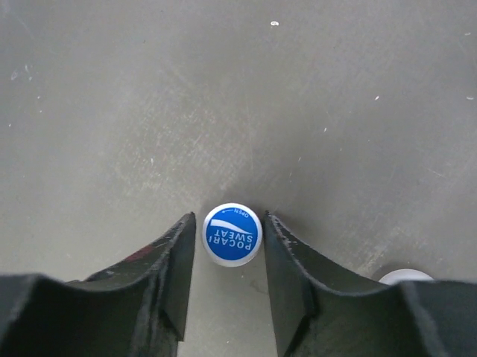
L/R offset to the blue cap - 0.1 cm to the right
